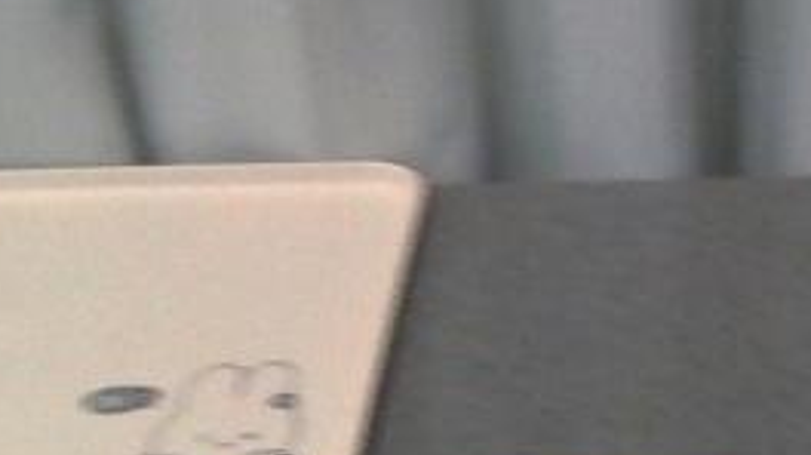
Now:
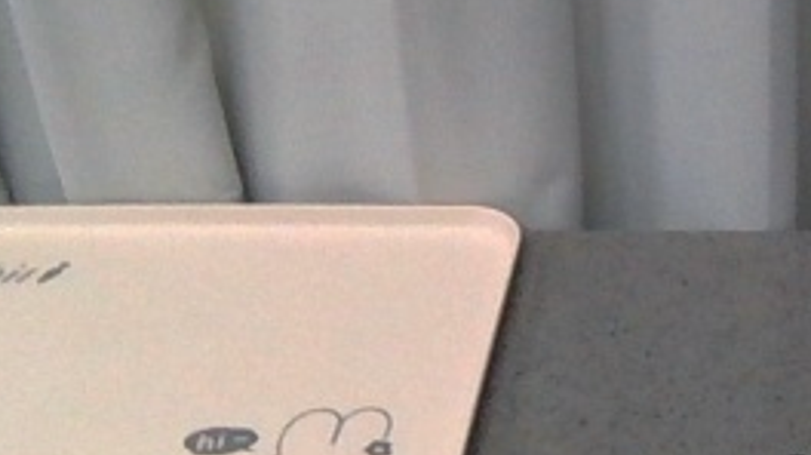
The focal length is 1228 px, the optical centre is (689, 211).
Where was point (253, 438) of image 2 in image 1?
[154, 395]
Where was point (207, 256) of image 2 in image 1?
[102, 219]
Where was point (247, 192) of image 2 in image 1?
[142, 153]
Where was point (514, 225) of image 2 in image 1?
[417, 180]
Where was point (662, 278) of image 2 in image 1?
[566, 227]
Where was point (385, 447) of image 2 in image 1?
[290, 398]
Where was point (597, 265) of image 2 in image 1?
[501, 217]
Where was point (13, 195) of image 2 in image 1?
out of view
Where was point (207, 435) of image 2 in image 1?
[106, 394]
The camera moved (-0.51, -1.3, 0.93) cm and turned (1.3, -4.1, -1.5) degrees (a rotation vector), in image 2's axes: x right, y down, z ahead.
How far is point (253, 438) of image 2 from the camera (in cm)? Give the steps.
In image 1: (154, 395)
Lens distortion: small
Corrected for the turn = (154, 395) rotated by (-1.3, 4.1, 1.5) degrees = (249, 405)
Parallax in y = 405 - 438 = -33 px
Pixels from centre = 405 - 211 = 194 px
Depth = (focal length * move down - pixels from centre * move ahead) / parallax = (1228 * (-1.3) - 194 * 0.93) / (-33) = (-1596.4 - 180.42) / (-33) = -1776.82 / (-33) = 53.8 cm
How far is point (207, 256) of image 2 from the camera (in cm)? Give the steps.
In image 1: (102, 219)
Lens distortion: small
Corrected for the turn = (102, 219) rotated by (-1.3, 4.1, 1.5) degrees = (206, 232)
Parallax in y = 232 - 256 = -24 px
Pixels from centre = 232 - 211 = 21 px
Depth = (focal length * move down - pixels from centre * move ahead) / parallax = (1228 * (-1.3) - 21 * 0.93) / (-24) = (-1596.4 - 19.53) / (-24) = -1615.93 / (-24) = 67.3 cm
